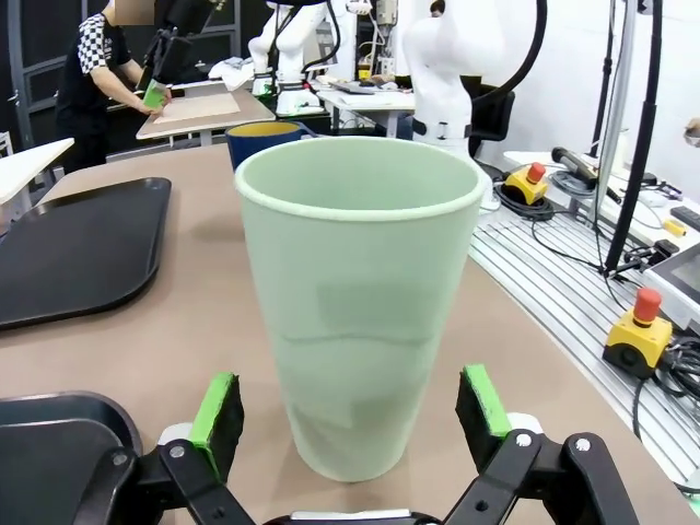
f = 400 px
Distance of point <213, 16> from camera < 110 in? no
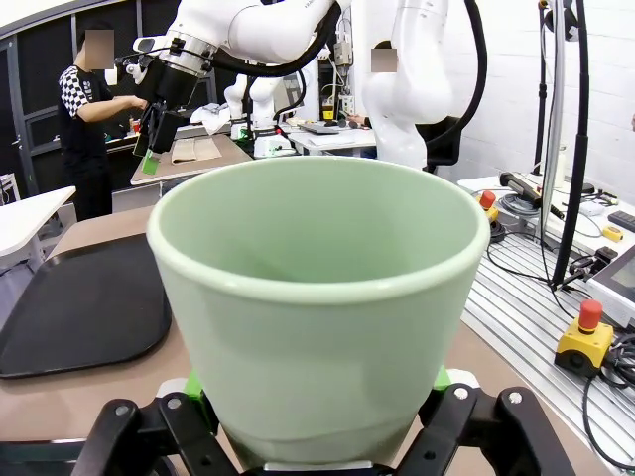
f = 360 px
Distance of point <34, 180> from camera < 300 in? yes
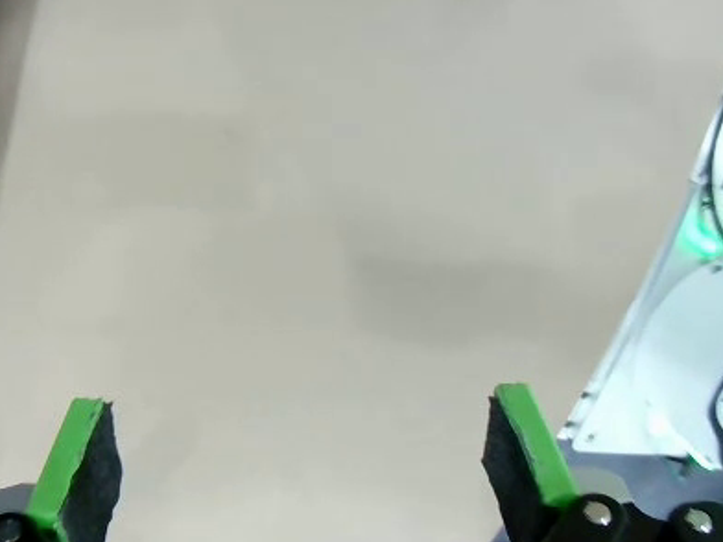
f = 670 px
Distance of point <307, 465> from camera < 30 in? yes
